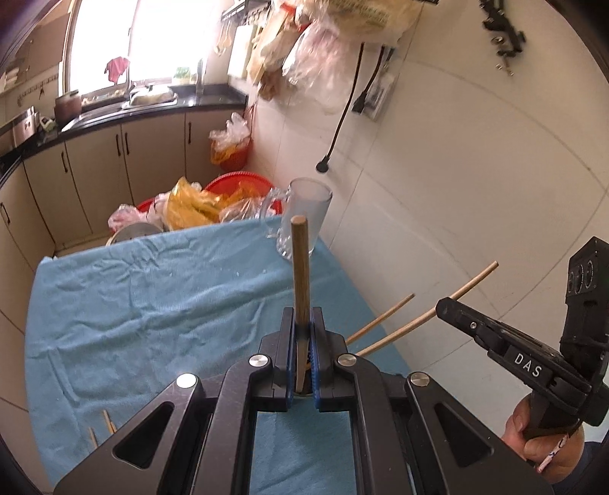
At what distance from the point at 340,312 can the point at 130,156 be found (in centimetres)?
131.3

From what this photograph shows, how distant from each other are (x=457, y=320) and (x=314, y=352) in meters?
0.13

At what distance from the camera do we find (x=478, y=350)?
33.9cm

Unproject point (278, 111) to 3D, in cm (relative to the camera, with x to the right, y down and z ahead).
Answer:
(-9.6, -56.7, 80.8)

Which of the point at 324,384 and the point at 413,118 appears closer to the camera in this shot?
the point at 324,384

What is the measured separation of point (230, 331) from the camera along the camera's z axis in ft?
1.13

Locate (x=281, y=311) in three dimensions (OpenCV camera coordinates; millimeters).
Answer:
(-37, 98, 391)

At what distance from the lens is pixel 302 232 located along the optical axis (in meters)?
0.09

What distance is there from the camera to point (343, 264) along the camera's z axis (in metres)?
0.69

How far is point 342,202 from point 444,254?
0.32 metres

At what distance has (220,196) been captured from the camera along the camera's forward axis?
822mm

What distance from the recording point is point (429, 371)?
455mm

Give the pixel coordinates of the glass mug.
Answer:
(311,201)

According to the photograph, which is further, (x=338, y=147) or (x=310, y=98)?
(x=338, y=147)

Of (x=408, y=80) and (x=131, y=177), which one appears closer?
(x=408, y=80)

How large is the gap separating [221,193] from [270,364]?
875 mm

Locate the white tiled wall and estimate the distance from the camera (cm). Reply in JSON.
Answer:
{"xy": [476, 183], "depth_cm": 30.4}

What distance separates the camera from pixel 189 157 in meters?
1.16

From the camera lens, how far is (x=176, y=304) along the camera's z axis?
347 millimetres
